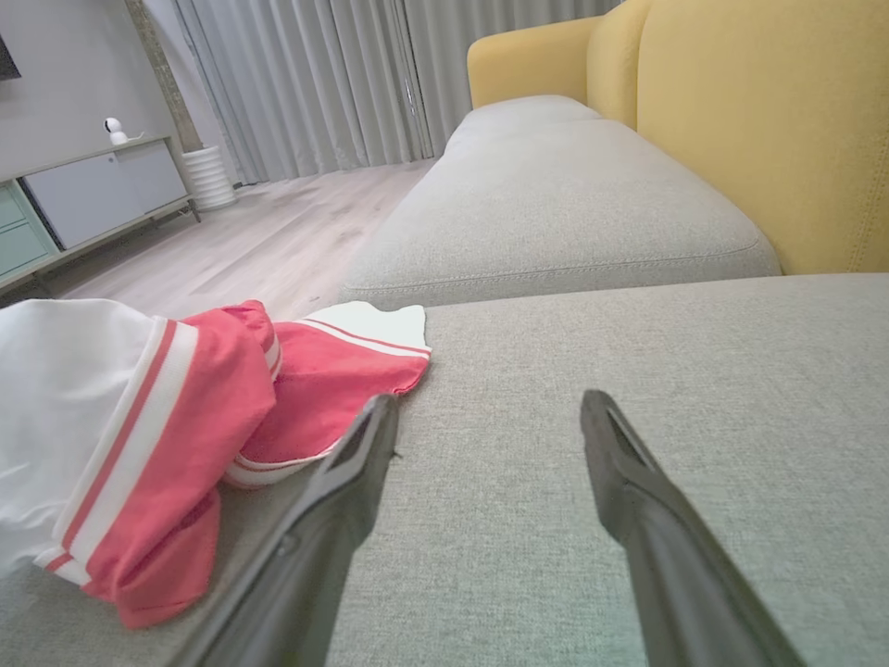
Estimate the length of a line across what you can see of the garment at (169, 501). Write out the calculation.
Actual span ≈ 11.8 cm
Opposite edges: (169, 618), (171, 319)
Span in pixels = sqrt((171 - 169)^2 + (618 - 319)^2) = 299 px
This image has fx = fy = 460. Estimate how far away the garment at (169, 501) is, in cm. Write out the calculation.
Distance = focal length * actual span / span in pixels = 460 * 11.8 / 299 = 18.2 cm
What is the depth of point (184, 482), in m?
0.175
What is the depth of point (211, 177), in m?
2.854
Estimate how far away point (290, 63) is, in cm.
314.8
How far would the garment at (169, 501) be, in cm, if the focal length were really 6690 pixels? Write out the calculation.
Distance = focal length * actual span / span in pixels = 6690 * 11.8 / 299 = 264.0 cm
